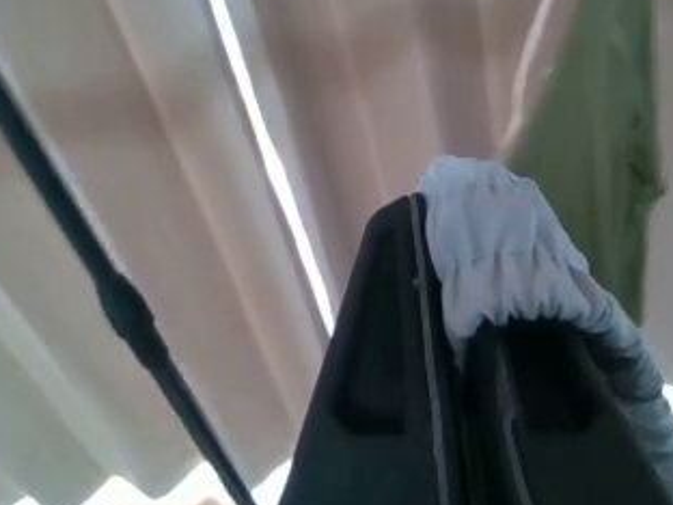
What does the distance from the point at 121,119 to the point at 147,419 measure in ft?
1.79

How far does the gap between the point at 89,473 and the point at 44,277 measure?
482 mm

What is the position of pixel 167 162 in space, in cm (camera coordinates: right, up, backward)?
(-17.6, 9.5, -75.0)

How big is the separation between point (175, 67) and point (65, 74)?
0.347 ft

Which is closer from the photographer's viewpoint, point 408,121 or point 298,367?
point 408,121

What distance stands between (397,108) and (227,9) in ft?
0.63

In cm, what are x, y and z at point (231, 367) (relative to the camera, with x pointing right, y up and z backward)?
(-14.6, -16.2, -100.5)

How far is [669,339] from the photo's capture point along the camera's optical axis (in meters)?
1.02

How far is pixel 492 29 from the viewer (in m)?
0.67

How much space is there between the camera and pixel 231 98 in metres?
0.70

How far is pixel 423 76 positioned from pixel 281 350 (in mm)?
451

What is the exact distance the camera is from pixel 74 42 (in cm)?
65.7

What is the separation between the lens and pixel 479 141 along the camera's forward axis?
779 millimetres

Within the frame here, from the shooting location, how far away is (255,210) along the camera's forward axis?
797mm

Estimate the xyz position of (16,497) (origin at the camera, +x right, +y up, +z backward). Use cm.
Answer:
(-54.9, -42.2, -124.3)

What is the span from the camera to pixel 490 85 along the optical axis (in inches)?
28.08

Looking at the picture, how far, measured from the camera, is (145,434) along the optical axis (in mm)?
1124

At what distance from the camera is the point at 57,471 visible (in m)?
1.19

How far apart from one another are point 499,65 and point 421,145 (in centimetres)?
11.9
